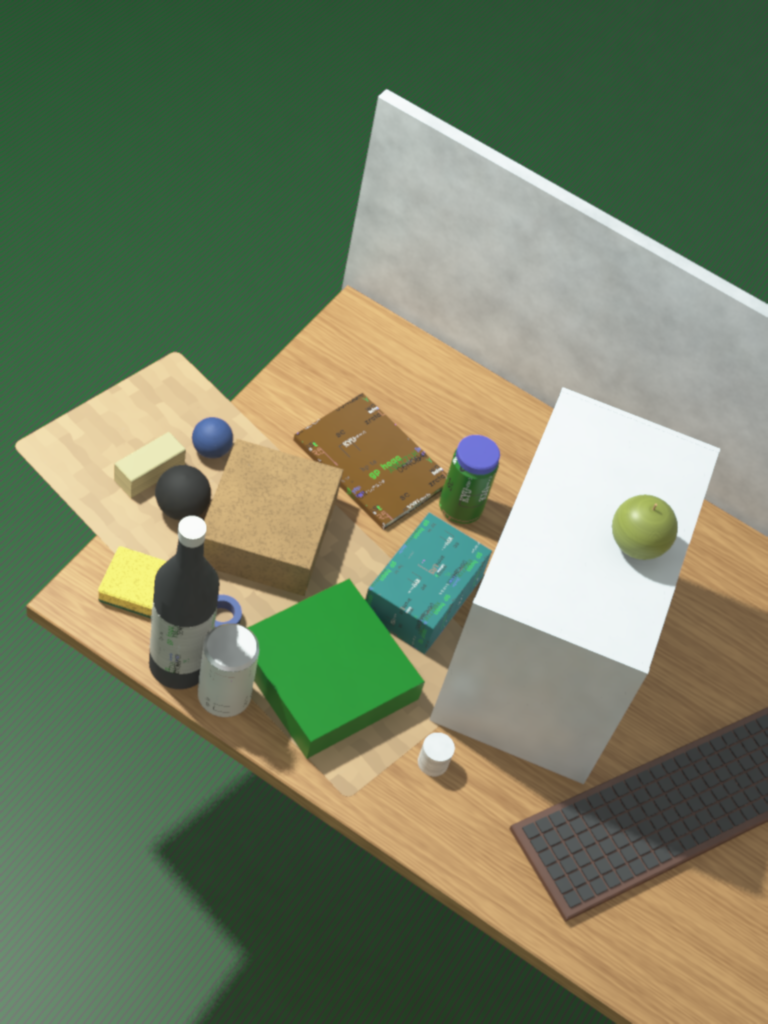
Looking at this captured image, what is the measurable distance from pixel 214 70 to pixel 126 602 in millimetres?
2374

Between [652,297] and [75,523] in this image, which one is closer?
[652,297]

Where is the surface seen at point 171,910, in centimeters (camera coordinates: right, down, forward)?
(-36.9, 69.2, 279.3)

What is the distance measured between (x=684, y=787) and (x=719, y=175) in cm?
248.5

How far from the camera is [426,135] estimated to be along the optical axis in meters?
2.14

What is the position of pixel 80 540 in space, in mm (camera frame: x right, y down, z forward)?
(-603, 57, 3198)

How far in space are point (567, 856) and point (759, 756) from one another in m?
0.30

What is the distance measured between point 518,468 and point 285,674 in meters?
0.51

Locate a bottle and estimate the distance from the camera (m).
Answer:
[183,609], 1.841 m

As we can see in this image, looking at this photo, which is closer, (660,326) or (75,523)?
(660,326)

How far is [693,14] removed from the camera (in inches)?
176.98

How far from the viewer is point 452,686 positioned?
76.45 inches

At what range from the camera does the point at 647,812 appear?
197.5 cm

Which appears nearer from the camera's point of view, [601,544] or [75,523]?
[601,544]

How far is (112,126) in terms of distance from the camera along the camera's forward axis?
3.89 m

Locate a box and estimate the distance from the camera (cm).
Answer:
(331,668), 198.8 cm

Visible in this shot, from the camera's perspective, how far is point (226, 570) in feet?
6.87

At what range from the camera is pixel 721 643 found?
2156 mm

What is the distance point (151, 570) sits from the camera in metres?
2.05
